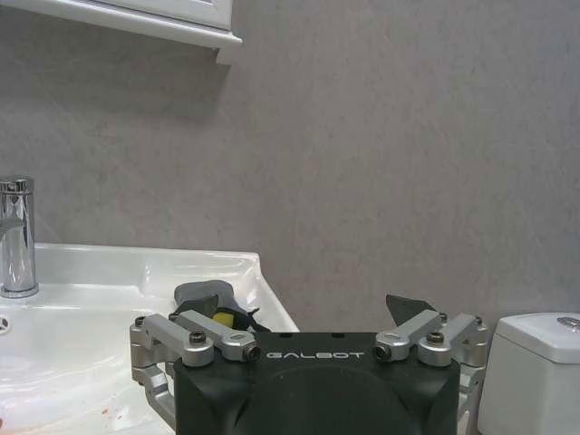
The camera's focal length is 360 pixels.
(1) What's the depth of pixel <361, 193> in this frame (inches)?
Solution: 31.5
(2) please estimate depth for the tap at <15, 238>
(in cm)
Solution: 54.8
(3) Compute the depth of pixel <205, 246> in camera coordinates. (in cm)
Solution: 72.1
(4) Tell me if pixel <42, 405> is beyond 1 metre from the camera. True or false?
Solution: false
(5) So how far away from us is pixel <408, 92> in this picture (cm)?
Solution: 79.6
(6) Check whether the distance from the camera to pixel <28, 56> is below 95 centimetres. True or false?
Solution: true
